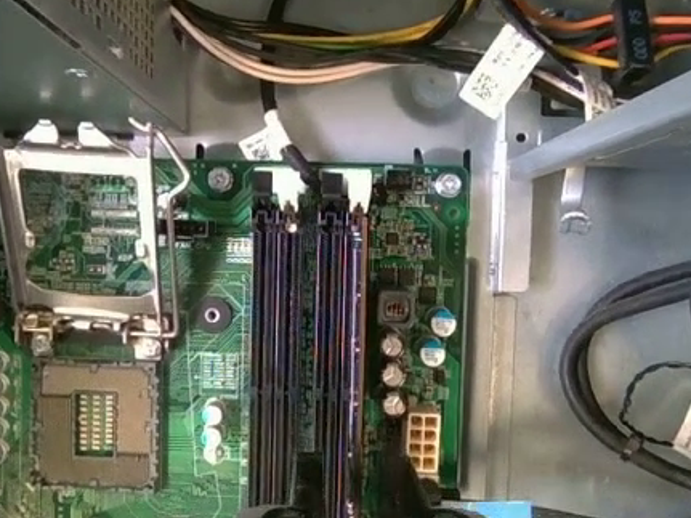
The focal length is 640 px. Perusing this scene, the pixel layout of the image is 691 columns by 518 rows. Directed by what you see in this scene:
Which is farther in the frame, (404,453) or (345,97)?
(345,97)

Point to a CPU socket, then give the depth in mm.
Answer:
(95, 422), 201 mm

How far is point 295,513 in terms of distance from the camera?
11.4 centimetres

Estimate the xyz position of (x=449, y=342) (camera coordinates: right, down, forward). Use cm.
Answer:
(3.3, 2.7, 20.5)

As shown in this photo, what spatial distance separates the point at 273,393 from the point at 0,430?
9.1 cm

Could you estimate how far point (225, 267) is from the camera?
203 millimetres

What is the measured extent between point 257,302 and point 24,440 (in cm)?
9.2

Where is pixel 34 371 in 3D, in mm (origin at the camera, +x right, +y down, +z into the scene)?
(-102, 37, 200)

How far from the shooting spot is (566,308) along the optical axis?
8.72 inches

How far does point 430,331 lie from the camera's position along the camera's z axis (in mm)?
201

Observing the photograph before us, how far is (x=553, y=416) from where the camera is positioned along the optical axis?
0.222 meters

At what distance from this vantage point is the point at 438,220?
0.205 m

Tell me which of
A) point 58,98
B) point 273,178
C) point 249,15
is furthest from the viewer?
point 249,15

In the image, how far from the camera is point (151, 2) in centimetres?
16.9

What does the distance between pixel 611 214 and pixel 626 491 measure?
96 millimetres

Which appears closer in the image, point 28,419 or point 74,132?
point 74,132

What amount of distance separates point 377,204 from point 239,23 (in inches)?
2.72

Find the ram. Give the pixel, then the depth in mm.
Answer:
(355, 350), 190 mm

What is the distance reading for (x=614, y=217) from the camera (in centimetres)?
22.1
